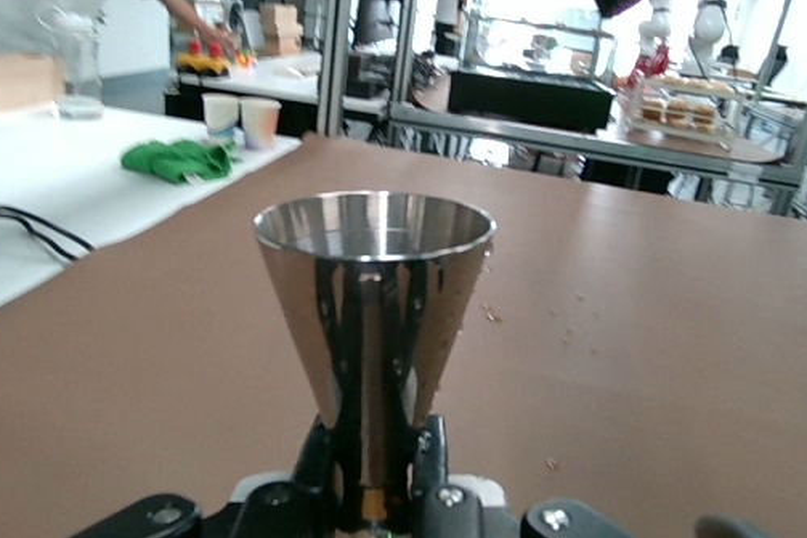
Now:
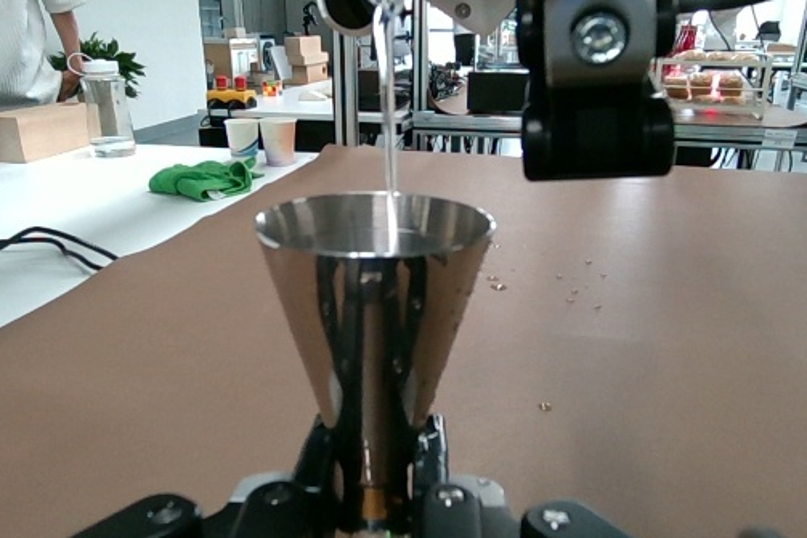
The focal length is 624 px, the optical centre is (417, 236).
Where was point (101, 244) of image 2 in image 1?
[73, 230]
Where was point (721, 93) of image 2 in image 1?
[694, 121]
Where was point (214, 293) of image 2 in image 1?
[199, 299]
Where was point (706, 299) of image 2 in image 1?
[694, 350]
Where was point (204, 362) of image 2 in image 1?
[194, 383]
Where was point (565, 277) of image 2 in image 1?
[557, 312]
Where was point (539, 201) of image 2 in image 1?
[526, 221]
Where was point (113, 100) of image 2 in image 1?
[81, 58]
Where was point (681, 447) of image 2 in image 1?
[684, 519]
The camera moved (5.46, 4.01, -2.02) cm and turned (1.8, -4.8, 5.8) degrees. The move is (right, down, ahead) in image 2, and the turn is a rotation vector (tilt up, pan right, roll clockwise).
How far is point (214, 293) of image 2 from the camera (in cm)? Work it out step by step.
Match in image 1: (199, 299)
Lens distortion: small
Corrected for the turn = (199, 299) rotated by (-1.8, 4.8, -5.8) degrees = (263, 336)
Disparity in x = 263 − 214 = 49 px
Pixels from centre = 263 − 417 = -154 px
Depth = (focal length × move right − pixels from centre × move ahead) ÷ disparity = (624 × 5.46 − (-154) × (-2.02)) ÷ 49 = (3407.04 − 311.08) ÷ 49 = 3095.96 ÷ 49 = 63.2 cm
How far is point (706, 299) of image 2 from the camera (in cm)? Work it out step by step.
Match in image 1: (694, 350)
Lens distortion: small
Corrected for the turn = (694, 350) rotated by (-1.8, 4.8, -5.8) degrees = (773, 343)
Disparity in x = 773 − 706 = 67 px
Pixels from centre = 773 − 417 = 356 px
Depth = (focal length × move right − pixels from centre × move ahead) ÷ disparity = (624 × 5.46 − 356 × (-2.02)) ÷ 67 = (3407.04 − (-719.12)) ÷ 67 = 4126.16 ÷ 67 = 61.6 cm
